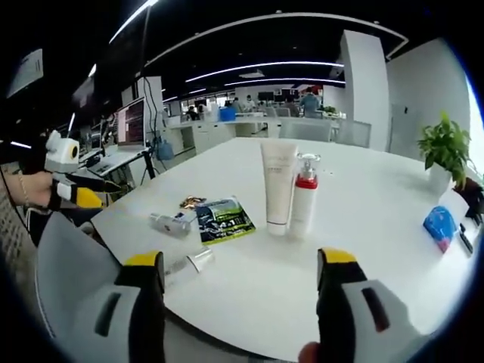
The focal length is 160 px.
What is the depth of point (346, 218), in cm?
31.6
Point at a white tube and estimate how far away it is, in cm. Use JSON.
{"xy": [279, 185], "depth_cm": 26.0}
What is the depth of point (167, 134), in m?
3.412
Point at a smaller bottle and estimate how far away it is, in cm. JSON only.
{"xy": [190, 264], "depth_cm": 22.5}
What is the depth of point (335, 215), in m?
0.332
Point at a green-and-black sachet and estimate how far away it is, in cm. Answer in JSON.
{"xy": [224, 219], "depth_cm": 36.5}
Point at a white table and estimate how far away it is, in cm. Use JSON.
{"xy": [363, 249], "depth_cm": 22.3}
